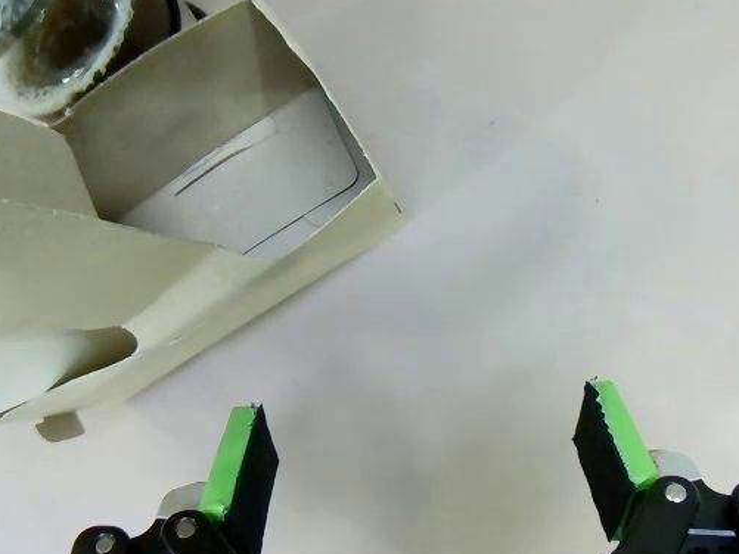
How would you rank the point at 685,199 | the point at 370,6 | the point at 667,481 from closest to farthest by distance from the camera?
the point at 667,481 < the point at 685,199 < the point at 370,6

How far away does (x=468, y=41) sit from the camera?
0.25 metres

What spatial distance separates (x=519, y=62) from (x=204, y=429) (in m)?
0.24

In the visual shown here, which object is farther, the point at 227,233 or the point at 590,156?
the point at 227,233

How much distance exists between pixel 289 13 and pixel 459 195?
139 mm

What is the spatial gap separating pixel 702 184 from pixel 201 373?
0.27 meters

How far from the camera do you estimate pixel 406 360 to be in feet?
0.80

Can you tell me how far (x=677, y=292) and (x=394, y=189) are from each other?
5.69 inches

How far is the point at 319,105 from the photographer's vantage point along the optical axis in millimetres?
259

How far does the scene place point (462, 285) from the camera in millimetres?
241

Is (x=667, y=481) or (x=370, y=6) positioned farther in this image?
(x=370, y=6)

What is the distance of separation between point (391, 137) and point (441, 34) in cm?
6.2

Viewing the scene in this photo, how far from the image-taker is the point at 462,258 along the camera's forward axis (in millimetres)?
242

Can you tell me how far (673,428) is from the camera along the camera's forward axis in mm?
218

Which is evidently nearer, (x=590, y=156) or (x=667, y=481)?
(x=667, y=481)

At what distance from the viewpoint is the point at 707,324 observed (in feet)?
0.72

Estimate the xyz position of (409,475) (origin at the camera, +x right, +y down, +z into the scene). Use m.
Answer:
(0.018, 0.092, 0.237)

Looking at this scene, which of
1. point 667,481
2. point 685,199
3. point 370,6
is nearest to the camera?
point 667,481

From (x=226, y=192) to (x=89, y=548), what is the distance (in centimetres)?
20.6

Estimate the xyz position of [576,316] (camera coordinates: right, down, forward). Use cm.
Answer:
(9.4, 1.8, 23.1)

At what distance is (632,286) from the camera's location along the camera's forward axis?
8.97 inches

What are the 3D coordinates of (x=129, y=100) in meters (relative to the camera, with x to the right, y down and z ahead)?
(-0.097, -0.070, 0.191)

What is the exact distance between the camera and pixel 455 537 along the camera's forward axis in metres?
0.23
